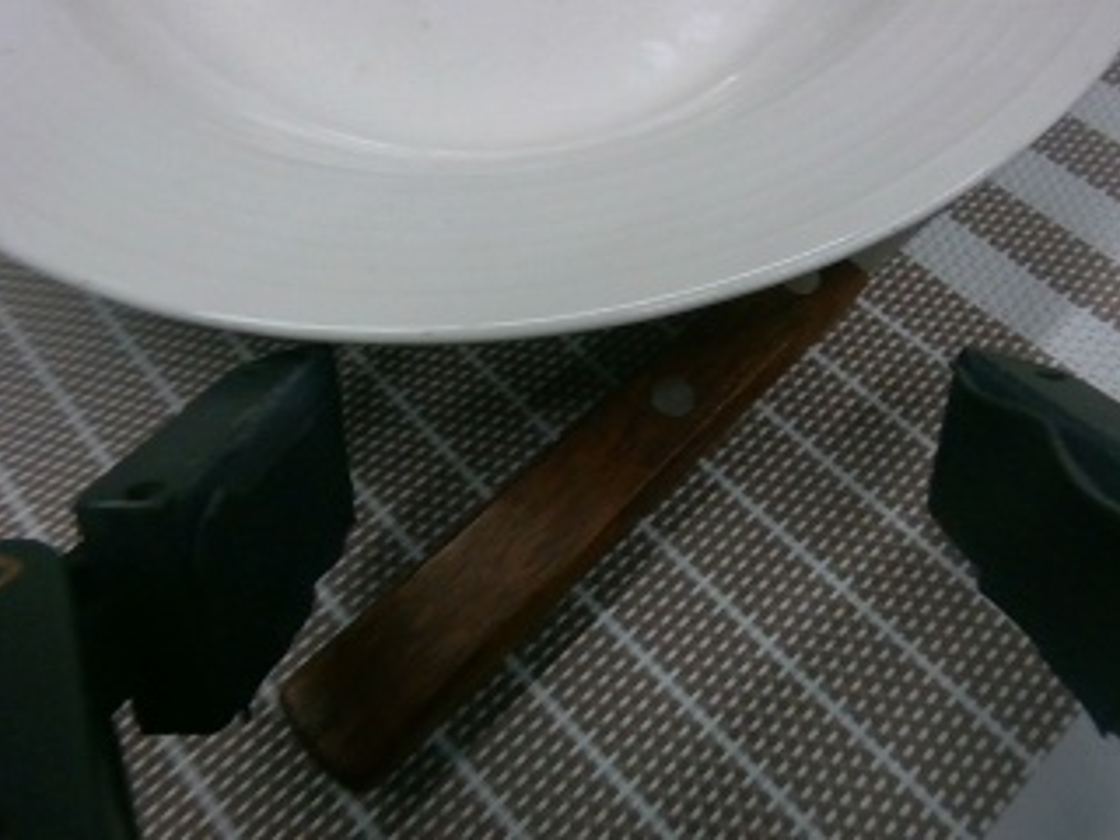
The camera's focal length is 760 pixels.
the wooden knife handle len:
9 centimetres
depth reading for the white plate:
9 centimetres
